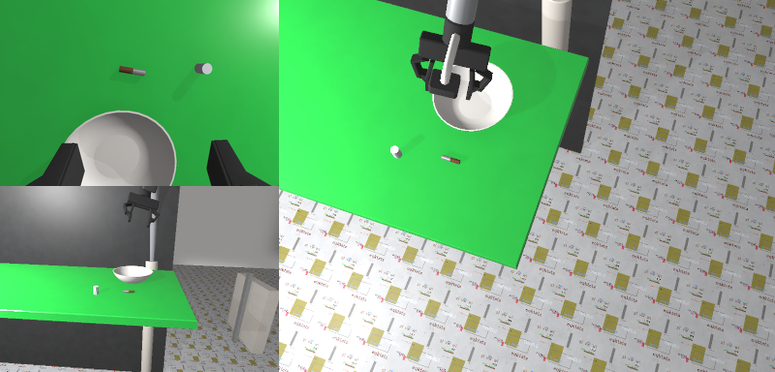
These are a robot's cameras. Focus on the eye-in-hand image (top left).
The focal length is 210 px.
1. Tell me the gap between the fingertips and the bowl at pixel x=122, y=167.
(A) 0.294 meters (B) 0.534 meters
A
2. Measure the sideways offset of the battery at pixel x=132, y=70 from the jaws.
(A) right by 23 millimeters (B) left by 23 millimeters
B
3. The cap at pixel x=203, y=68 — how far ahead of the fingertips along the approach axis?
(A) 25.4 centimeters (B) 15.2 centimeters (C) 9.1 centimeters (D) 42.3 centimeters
A
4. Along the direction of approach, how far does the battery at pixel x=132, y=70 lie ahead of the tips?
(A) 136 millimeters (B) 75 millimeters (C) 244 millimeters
C
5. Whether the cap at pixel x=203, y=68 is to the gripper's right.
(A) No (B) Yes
B
